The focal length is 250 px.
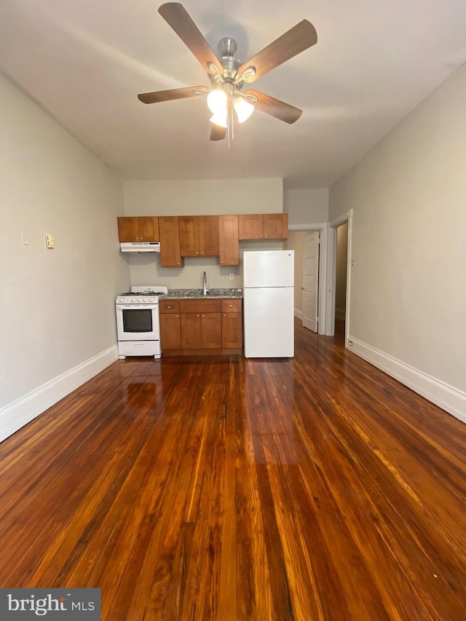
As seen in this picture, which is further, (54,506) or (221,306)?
(221,306)

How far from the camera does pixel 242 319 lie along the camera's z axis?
3.89 meters

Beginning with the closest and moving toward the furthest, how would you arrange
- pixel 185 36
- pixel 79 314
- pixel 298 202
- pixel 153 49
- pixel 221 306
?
pixel 185 36 → pixel 153 49 → pixel 79 314 → pixel 221 306 → pixel 298 202

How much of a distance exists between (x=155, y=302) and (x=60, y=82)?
2477 mm

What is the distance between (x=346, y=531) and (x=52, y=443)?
2005 mm

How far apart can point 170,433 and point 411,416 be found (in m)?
2.00

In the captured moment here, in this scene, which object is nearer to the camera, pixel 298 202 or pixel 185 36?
pixel 185 36

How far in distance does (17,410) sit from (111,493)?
1284 mm

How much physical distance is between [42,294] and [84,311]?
69 cm

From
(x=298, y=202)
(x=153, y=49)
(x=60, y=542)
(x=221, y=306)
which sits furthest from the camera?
(x=298, y=202)

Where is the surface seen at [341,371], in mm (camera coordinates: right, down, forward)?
(1348, 757, 3111)

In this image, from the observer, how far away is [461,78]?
199 cm

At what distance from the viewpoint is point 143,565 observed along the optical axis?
3.41ft

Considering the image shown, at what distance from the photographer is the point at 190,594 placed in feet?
3.09

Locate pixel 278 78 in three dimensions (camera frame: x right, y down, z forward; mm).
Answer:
(373, -1903, 2059)

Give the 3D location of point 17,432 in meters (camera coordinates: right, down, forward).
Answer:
(-1.73, 0.98, 2.03)

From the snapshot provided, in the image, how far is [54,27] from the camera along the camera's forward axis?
1.62m

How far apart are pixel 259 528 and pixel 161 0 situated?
114 inches

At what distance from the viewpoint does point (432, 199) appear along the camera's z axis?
2330 mm

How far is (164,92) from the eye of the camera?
1.76m

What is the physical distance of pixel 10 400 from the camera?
2.02 metres

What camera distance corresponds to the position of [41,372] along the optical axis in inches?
92.7

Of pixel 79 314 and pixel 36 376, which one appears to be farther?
pixel 79 314
